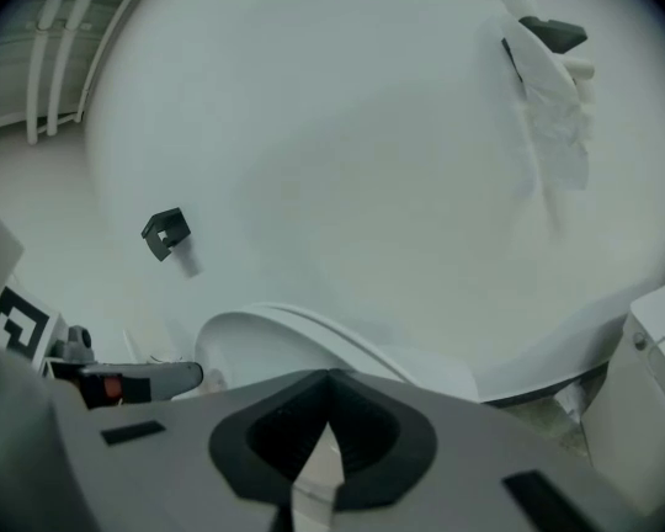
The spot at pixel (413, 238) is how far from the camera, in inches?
14.6

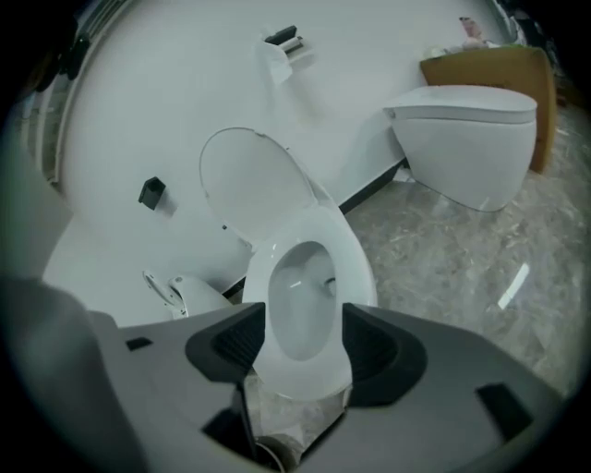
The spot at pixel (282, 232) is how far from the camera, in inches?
18.2

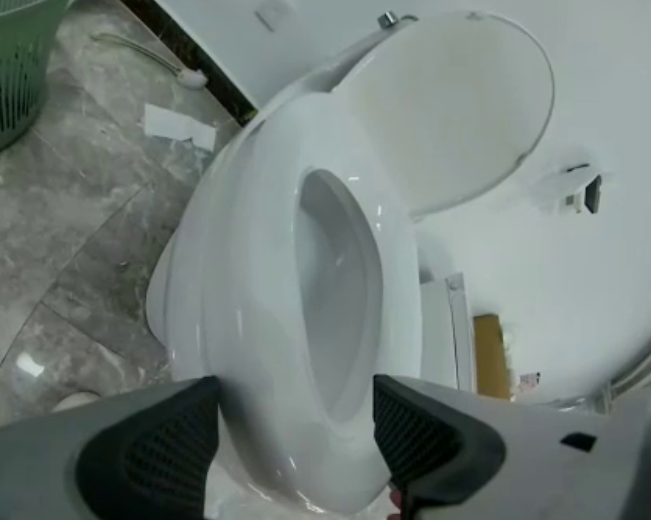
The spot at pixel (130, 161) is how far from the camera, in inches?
16.4

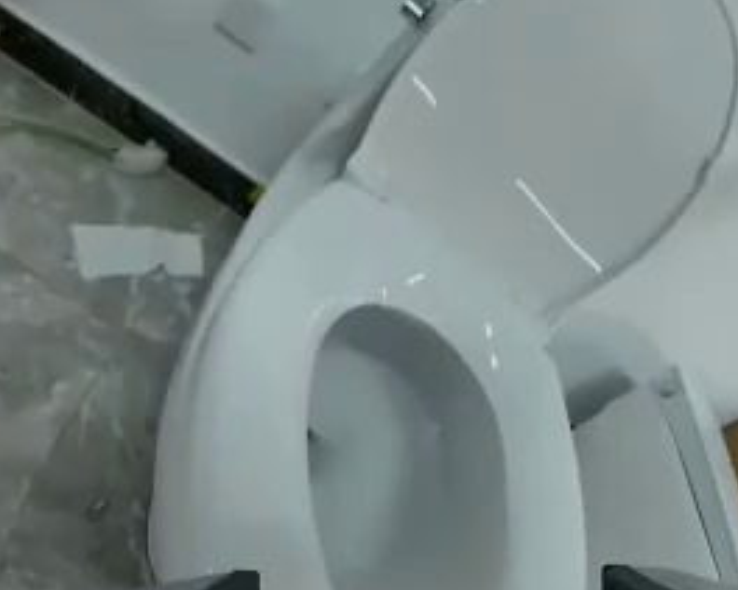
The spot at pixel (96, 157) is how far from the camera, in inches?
30.6

